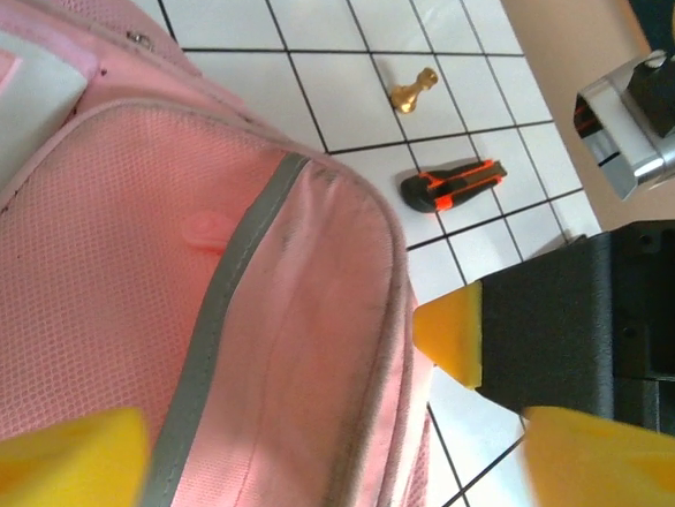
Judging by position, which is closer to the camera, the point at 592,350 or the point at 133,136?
the point at 592,350

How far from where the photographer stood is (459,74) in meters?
0.537

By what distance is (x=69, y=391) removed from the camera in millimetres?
161

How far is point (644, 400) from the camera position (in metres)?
0.124

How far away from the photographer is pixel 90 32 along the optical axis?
19.9 centimetres

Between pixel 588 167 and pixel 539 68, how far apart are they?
0.166 metres

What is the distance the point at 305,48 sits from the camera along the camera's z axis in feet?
1.364

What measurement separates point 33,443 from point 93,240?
126 millimetres

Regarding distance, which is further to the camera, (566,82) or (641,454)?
(566,82)

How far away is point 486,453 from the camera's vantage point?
391 mm

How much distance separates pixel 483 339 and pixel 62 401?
0.484 feet

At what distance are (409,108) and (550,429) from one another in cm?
41.5

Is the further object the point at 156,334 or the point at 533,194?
the point at 533,194

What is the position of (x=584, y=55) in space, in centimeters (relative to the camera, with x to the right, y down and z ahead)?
(34.3, -27.5, 64.4)

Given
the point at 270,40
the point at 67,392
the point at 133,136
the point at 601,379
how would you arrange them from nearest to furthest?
the point at 601,379 → the point at 67,392 → the point at 133,136 → the point at 270,40

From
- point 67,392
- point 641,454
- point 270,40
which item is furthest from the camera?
point 270,40

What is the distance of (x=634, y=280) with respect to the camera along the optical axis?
0.130m

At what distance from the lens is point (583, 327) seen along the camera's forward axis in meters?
0.127

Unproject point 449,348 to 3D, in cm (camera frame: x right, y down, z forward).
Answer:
(3.7, 3.1, 15.1)

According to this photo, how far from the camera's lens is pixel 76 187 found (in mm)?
182

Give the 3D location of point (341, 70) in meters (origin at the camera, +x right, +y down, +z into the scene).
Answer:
(0.004, -0.172, 0.433)

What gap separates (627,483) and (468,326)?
8.0cm
